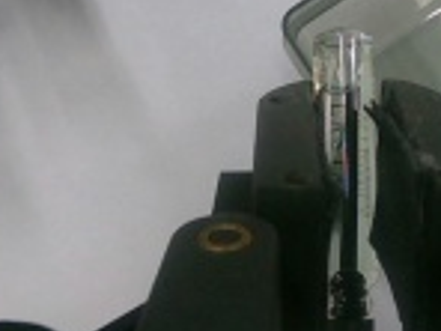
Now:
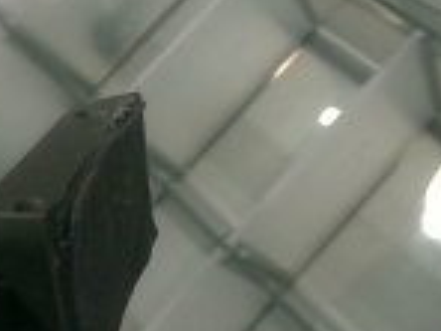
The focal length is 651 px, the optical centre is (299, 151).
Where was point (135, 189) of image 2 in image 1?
on the gripper
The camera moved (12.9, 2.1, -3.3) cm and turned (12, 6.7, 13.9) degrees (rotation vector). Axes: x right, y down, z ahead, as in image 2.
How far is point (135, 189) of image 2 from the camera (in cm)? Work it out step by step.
Match in image 1: it moves with the camera, so can't triangulate
Depth ≈ 9.3 cm
